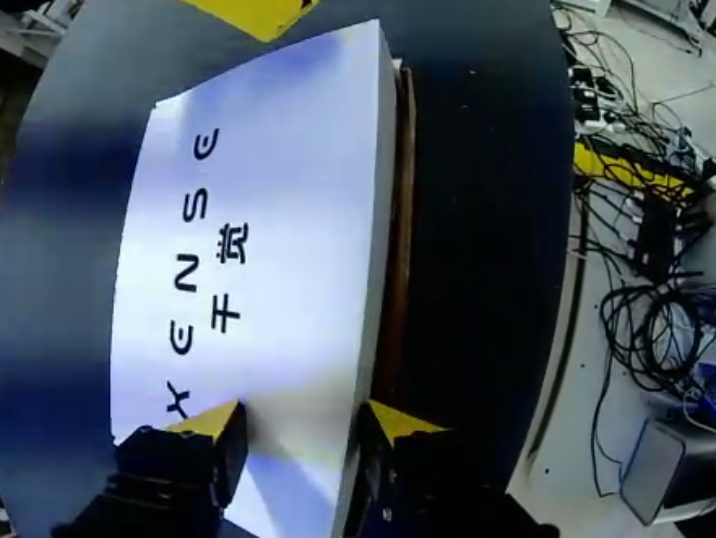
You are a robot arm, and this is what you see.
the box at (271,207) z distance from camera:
4.2 inches
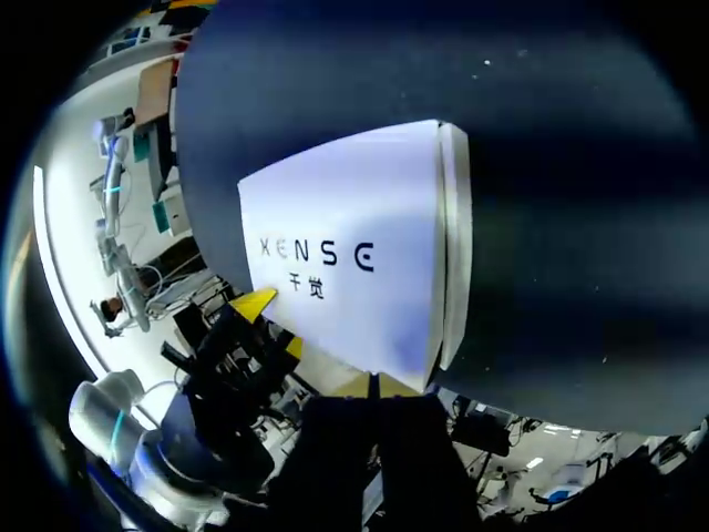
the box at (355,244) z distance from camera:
5.0 inches
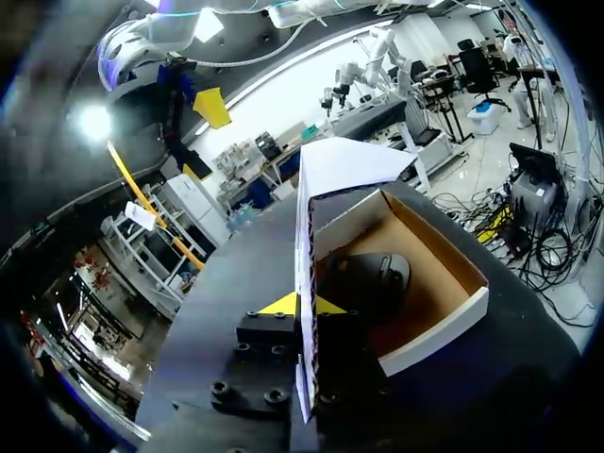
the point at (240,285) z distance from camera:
14.8 inches
